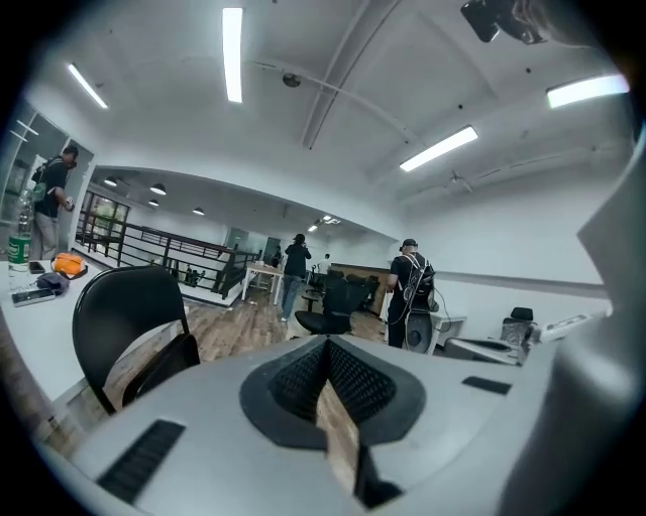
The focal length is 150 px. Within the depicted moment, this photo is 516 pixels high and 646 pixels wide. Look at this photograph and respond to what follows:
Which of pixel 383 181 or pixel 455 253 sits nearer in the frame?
pixel 455 253

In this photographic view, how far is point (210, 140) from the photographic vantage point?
2253 millimetres

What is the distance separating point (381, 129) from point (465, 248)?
8.722 feet

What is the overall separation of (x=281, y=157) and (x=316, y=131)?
88.9cm

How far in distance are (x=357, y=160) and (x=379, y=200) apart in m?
1.080

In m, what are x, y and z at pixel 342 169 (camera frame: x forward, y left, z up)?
(3.197, -0.409, 2.053)

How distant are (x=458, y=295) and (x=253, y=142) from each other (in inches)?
198.19

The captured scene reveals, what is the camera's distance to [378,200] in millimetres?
3526

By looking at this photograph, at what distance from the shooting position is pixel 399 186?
333.0 centimetres

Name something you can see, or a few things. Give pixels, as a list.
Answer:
- chair [130, 320]

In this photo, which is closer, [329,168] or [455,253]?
[455,253]

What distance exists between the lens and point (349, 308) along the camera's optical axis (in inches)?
73.79

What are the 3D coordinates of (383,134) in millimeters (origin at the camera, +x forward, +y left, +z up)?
(2186, -1040, 2235)

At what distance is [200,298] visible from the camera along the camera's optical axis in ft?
7.357

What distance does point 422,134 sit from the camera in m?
1.753

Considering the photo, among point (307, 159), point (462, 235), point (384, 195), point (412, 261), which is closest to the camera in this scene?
point (412, 261)

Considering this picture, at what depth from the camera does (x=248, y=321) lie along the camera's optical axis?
7.083 ft

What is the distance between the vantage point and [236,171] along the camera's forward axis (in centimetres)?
251.4
